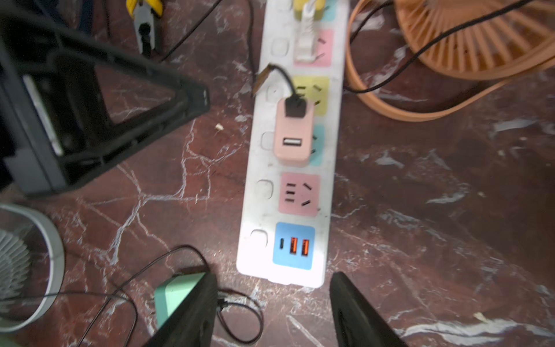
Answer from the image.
Relative to where the gripper currently aims, the white plug lies 2.7 centimetres to the right and 10.4 centimetres up.
Getting the TCP in line with the orange fan takes 15.8 centimetres to the right and 10.6 centimetres up.
The white power strip sits 7.7 centimetres from the gripper's fingertips.
The forward offset of the white plug from the gripper's fingertips along the gripper's axis is 14.0 centimetres.
